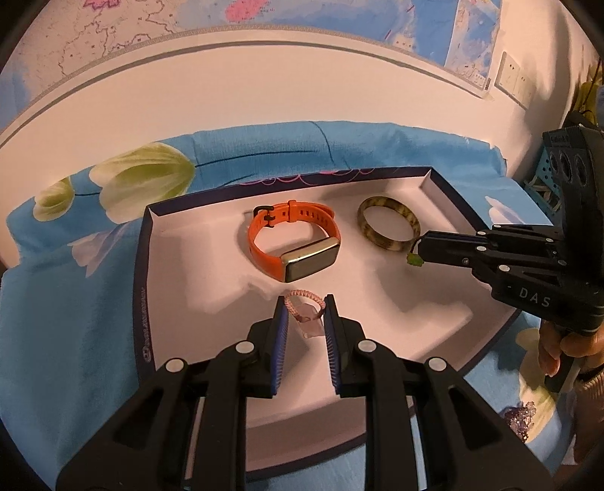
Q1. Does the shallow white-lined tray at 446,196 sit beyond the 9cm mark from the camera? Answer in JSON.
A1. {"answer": true}

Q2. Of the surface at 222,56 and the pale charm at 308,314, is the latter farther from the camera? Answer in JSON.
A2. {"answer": false}

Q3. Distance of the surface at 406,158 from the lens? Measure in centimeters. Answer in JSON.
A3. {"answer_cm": 29.6}

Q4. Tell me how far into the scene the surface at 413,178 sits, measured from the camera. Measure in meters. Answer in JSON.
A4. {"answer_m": 0.239}

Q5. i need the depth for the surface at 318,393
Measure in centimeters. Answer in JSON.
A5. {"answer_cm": 11.3}

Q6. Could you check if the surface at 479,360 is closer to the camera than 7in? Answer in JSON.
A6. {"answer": true}

